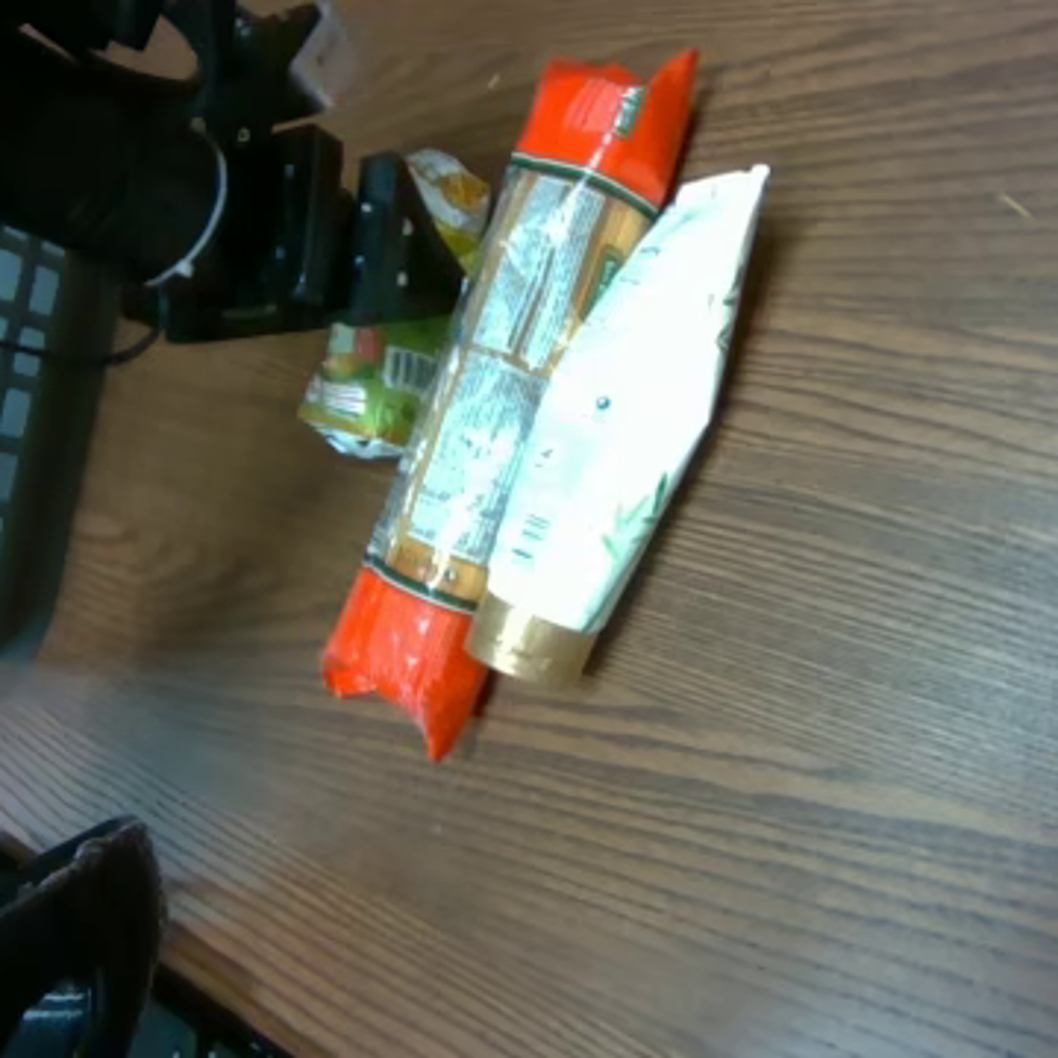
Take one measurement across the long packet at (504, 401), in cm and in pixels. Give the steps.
Physical size ≈ 27.4 cm
Endpoints: (391, 701), (628, 75)
Size in pixels = √((628 − 391)² + (701 − 75)²) = 669 px
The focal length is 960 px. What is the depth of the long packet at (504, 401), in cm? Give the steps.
Distance from the camera = focal length × physical size ÷ size in pixels = 960 × 27.4 ÷ 669 = 39.3 cm
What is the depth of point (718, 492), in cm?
38.1
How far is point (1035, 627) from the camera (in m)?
0.317
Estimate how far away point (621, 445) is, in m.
0.363
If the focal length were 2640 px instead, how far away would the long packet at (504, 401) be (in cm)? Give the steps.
Distance from the camera = focal length × physical size ÷ size in pixels = 2640 × 27.4 ÷ 669 = 108.1 cm
